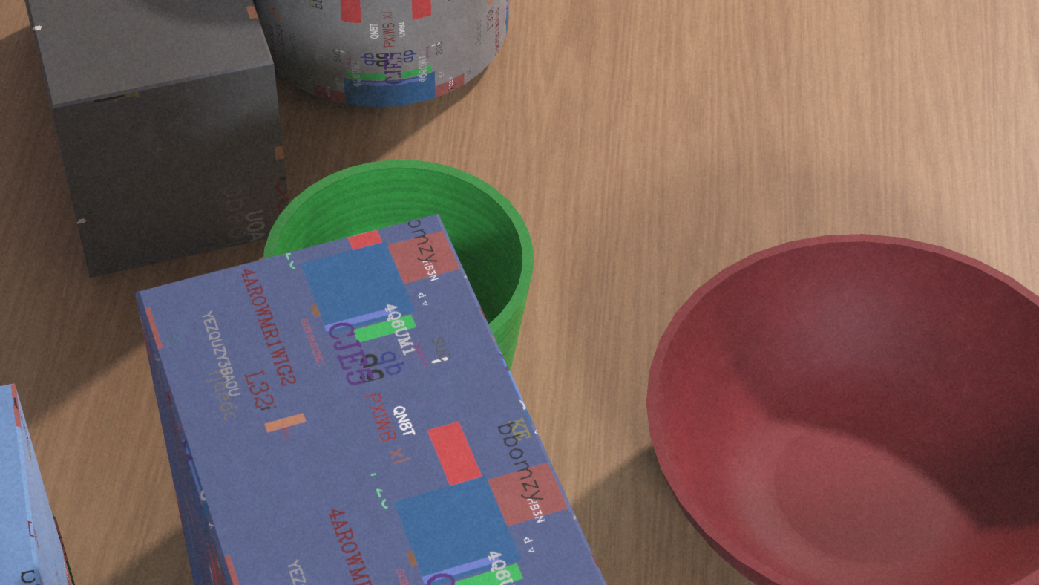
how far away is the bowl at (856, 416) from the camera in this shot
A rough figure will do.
63 cm

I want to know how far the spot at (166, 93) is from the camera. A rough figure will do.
61 cm

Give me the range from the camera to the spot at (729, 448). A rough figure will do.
61 cm

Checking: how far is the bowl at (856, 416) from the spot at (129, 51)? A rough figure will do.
24 cm

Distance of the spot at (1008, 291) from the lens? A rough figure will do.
61 cm

